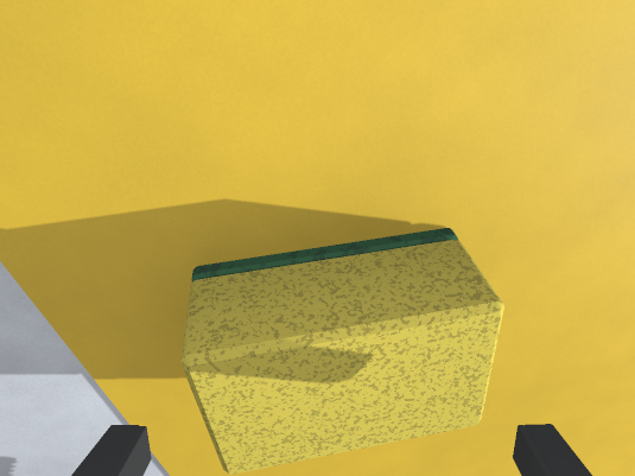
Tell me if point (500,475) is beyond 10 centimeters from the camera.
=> yep
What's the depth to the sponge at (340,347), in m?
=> 0.119 meters
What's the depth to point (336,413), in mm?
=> 134 millimeters
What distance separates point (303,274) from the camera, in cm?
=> 13.7 centimeters
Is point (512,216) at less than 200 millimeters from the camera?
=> yep
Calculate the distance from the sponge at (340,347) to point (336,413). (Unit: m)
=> 0.028 meters
